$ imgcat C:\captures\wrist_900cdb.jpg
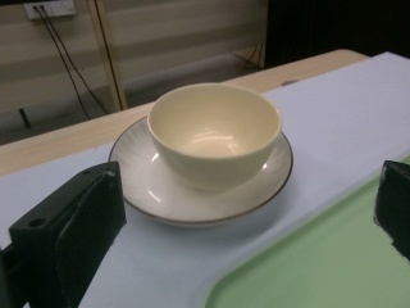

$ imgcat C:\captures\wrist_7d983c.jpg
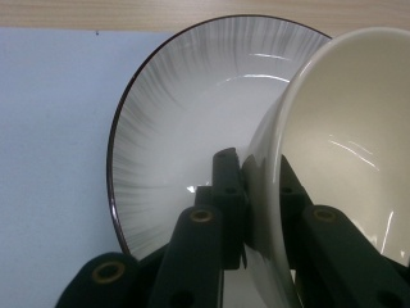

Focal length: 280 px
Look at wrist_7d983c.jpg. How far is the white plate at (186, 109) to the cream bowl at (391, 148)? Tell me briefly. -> approx 10.5 centimeters
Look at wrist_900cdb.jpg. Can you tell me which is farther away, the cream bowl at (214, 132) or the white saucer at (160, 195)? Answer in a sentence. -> The cream bowl is further away.
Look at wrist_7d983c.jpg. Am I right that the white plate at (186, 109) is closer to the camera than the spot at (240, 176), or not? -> no
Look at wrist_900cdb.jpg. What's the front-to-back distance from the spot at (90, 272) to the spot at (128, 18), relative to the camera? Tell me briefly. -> Close to 123.5 centimeters.
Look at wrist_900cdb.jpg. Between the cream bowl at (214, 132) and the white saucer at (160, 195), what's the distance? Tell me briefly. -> Just about 10.4 centimeters.
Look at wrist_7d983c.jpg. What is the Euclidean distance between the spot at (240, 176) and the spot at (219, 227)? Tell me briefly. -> Roughly 2.5 centimeters.
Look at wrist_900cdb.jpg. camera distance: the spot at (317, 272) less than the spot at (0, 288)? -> no
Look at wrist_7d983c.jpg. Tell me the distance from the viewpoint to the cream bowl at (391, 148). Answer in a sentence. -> That's 12.8 centimeters.
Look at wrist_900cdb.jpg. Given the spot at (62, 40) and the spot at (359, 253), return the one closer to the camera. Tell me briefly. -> Should be the spot at (359, 253).
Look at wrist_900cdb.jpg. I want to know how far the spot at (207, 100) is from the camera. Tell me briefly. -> 30.2 centimeters, roughly.
